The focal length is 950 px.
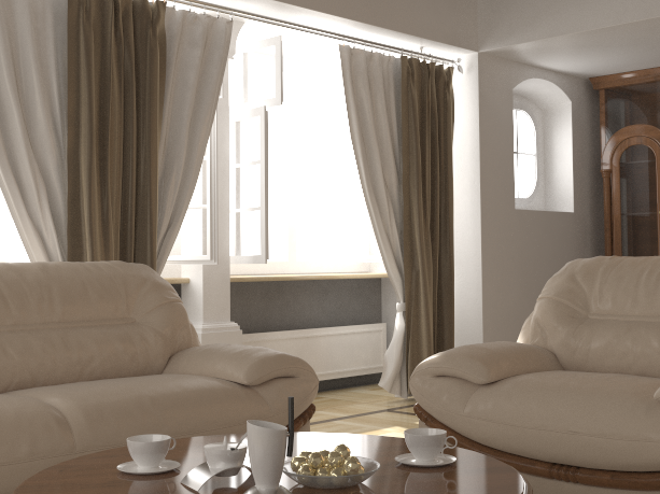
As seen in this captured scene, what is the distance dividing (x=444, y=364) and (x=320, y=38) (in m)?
3.09

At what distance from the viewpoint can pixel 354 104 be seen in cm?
580

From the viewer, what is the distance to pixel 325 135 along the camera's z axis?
6.83 m

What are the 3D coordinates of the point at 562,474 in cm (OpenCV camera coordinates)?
(76, 74, 315)

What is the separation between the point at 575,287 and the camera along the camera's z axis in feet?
12.5

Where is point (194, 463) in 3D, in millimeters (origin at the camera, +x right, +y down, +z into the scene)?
(-334, 532, 2367)

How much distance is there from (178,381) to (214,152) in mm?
2182

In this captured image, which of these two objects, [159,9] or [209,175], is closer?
[159,9]

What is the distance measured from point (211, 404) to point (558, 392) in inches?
45.7

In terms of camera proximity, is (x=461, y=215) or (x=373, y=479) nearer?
(x=373, y=479)

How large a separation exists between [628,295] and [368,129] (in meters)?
2.59

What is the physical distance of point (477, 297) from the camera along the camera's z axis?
6458 mm

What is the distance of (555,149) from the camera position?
292 inches

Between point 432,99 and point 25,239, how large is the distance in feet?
9.84

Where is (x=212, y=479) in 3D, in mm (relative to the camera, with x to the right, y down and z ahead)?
(-267, 529, 2191)

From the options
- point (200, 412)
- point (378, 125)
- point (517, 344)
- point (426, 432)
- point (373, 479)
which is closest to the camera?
point (373, 479)

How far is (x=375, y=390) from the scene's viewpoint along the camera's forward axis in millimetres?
6611

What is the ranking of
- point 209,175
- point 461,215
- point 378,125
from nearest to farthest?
point 209,175
point 378,125
point 461,215

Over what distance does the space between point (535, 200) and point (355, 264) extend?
1521mm

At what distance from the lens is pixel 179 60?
16.1ft

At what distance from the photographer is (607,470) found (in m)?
3.06

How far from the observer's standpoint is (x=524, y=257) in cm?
681

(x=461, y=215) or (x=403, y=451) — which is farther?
(x=461, y=215)
